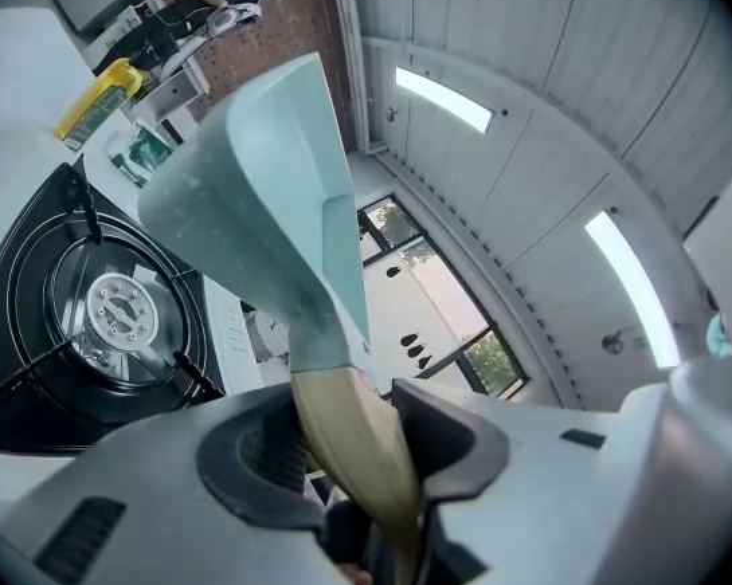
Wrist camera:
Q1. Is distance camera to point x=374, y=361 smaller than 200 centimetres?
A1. No.

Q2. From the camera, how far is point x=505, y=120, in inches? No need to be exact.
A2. 51 inches.

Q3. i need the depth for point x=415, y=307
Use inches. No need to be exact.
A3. 114 inches.

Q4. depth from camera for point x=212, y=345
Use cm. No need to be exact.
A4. 21 centimetres.

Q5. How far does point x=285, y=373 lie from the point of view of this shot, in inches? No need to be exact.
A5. 84 inches.

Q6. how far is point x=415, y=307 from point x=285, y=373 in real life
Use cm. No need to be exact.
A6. 193 centimetres.

